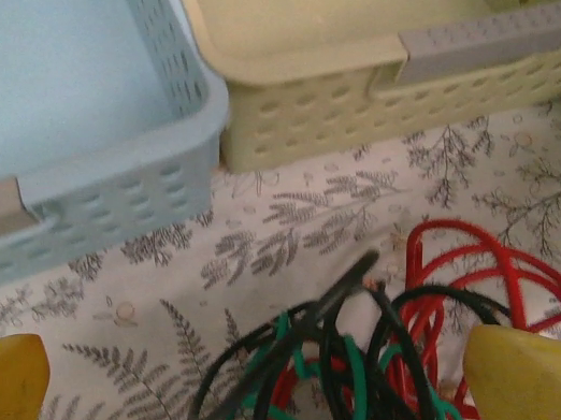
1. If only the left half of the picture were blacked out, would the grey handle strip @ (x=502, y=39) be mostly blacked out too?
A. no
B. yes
A
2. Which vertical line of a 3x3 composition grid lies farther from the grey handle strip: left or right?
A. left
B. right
A
